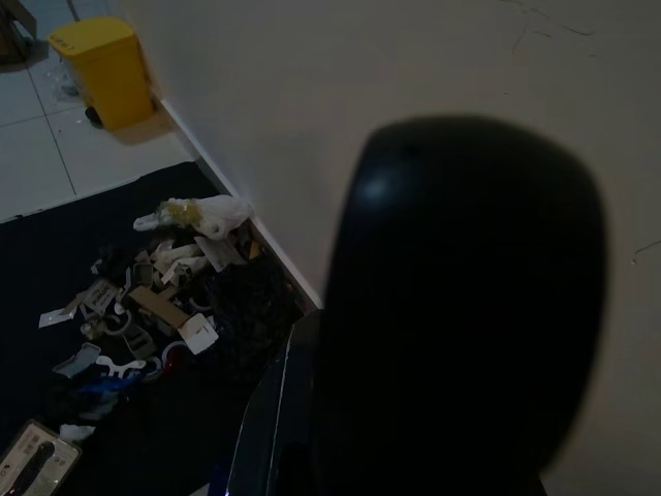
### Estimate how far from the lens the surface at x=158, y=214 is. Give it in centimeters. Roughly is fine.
97 centimeters

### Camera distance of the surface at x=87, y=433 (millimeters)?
733 millimeters

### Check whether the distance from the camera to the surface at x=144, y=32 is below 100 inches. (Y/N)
Y

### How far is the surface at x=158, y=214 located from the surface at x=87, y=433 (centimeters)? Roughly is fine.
46 centimeters

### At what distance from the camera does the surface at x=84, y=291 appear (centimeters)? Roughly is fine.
95 centimeters

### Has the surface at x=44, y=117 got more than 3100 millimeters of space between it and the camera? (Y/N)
N

